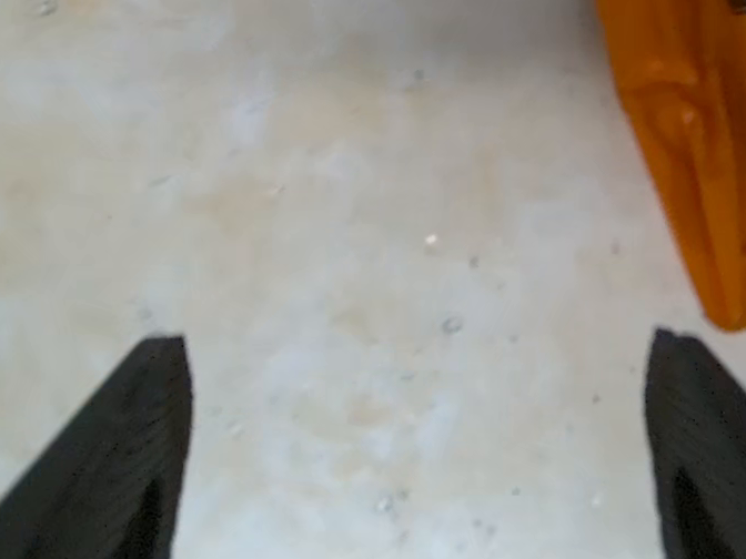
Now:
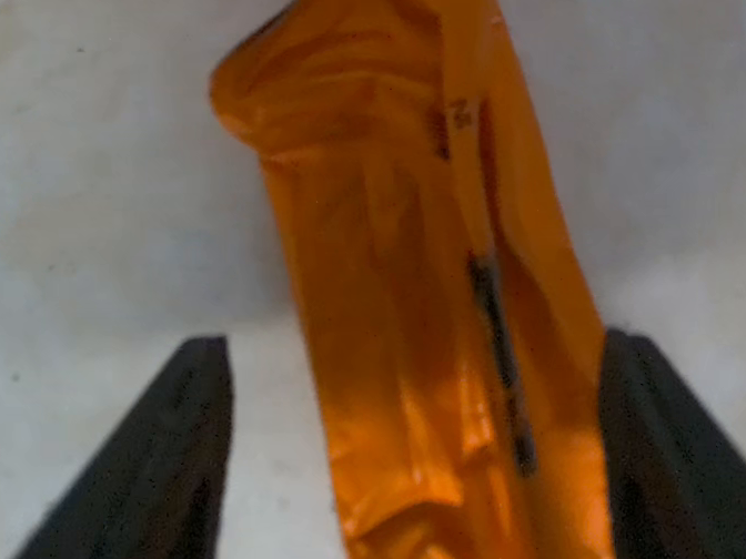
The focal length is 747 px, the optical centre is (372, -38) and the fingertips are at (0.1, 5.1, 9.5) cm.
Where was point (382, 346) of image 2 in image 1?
out of view
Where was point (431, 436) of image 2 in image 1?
[677, 44]
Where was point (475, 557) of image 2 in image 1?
[708, 112]
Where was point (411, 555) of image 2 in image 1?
[664, 102]
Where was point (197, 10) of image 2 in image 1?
out of view
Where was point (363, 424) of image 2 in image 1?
[629, 30]
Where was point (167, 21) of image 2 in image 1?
out of view
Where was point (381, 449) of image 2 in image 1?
[641, 46]
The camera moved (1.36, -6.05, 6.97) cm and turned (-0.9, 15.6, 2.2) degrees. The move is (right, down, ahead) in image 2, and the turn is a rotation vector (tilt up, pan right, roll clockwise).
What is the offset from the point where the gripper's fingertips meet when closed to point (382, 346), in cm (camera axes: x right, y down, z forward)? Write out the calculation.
Same point in image 1: out of view, so can't triangulate
Estimated depth ≈ 11.9 cm
Right of the camera ≈ 0.2 cm
Down from the camera ≈ 5.7 cm
Offset = (right, down, depth) − fingertips = (0.2, 5.7, 11.9) − (0.1, 5.1, 9.5) = (0.1, 0.6, 2.4) cm
If I closed now, would that point be between the fingertips? no
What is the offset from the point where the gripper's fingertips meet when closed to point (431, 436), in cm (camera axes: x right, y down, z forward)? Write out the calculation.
Same point in image 1: (677, 44)
Lens distortion: small
Corrected for the turn = (677, 44) rotated by (0.9, -15.6, -2.2) degrees = (461, 20)
Disparity in y = 20 − 436 = -416 px
Pixels from centre = 20 − (-38) = 58 px
Depth = (focal length × move down − pixels from centre × move ahead) ÷ disparity = (747 × (-6.05) − 58 × 6.97) ÷ (-416) = (-4519.35 − 404.26) ÷ (-416) = -4923.61 ÷ (-416) = 11.8 cm
Right of the camera ≈ 0.9 cm
Down from the camera ≈ 7.0 cm
Offset = (right, down, depth) − fingertips = (0.9, 7.0, 11.8) − (0.1, 5.1, 9.5) = (0.8, 1.9, 2.3) cm
If I closed now, would that point be between the fingertips? no
